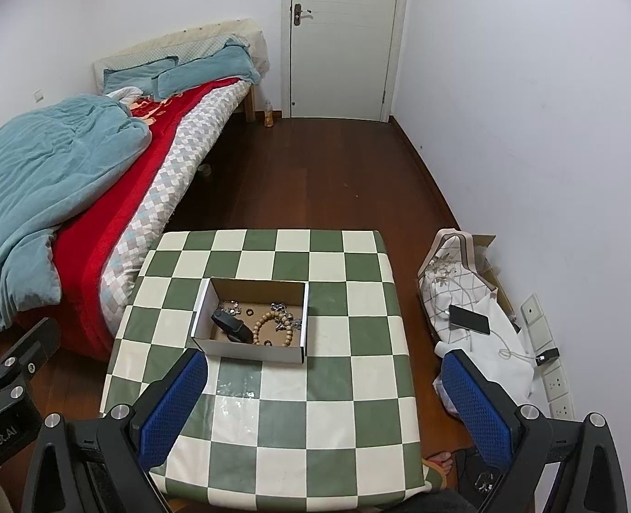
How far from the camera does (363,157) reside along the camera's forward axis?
178.2cm

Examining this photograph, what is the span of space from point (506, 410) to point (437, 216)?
150.1cm

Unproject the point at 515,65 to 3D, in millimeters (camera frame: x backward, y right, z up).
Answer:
(-646, 713, 710)

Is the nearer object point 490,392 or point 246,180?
point 490,392

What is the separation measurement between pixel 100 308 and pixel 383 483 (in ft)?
2.178

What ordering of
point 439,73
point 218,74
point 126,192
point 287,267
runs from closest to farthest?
point 287,267 < point 126,192 < point 439,73 < point 218,74

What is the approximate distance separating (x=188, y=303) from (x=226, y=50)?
1957 millimetres

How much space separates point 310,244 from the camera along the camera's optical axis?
2.049 ft

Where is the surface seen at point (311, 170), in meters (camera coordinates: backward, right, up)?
(-1.645, -0.024, 0.519)

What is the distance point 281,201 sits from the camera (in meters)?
1.433

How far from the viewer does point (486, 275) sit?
89.9 cm

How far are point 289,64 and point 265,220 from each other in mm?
1433

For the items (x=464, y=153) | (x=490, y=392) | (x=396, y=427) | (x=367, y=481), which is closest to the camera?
(x=490, y=392)

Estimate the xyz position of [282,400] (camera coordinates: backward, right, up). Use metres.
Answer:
(-0.401, -0.053, -0.225)

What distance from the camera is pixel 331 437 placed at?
36.1 cm

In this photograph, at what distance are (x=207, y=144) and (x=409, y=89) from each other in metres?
1.529

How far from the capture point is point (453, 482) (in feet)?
1.865

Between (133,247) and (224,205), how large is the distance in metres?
0.831

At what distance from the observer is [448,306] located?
793mm

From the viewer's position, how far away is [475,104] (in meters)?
0.970

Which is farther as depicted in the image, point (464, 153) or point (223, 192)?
point (223, 192)

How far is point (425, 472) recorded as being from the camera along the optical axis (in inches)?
14.18

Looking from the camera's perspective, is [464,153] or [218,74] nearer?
[464,153]
